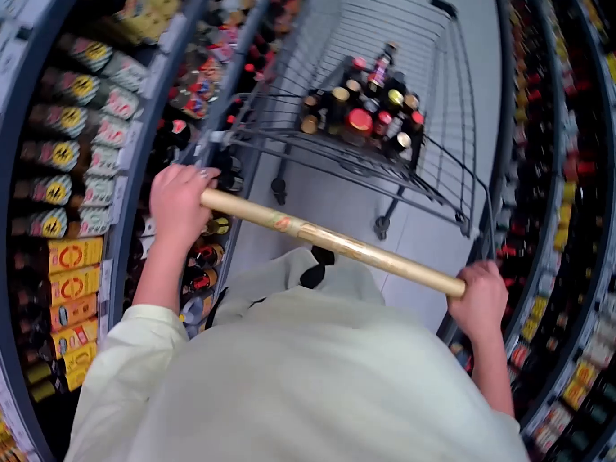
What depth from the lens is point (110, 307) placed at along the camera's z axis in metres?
0.503

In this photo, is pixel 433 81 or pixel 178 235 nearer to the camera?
pixel 178 235

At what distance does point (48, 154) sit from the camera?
0.281 metres

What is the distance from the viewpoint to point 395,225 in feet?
3.965

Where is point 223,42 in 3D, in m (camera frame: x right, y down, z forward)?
(-0.238, -0.592, 0.679)

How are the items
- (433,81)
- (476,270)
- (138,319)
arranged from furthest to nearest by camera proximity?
(433,81)
(476,270)
(138,319)

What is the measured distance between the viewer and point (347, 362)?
0.171 metres

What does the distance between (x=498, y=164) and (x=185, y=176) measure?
1.503 m

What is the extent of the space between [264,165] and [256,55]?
51.1 centimetres

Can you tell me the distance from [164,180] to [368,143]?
2.221ft

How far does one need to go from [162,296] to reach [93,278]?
290 mm

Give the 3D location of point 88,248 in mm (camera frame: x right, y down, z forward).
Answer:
(-438, 32, 423)

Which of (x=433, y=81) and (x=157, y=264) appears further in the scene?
(x=433, y=81)

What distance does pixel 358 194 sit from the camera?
128.5 cm

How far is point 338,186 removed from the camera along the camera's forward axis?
1.286m

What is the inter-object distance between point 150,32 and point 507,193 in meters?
1.468

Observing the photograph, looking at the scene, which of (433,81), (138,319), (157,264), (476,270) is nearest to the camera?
(138,319)

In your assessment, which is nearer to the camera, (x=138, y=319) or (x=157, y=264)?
(x=138, y=319)

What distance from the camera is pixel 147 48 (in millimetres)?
423

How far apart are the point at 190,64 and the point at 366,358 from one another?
30.42 inches

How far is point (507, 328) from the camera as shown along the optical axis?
0.803 metres

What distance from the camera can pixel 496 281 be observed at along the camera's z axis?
0.324 m

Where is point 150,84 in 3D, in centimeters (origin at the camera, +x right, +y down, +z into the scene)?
(-31.0, -30.9, 43.9)
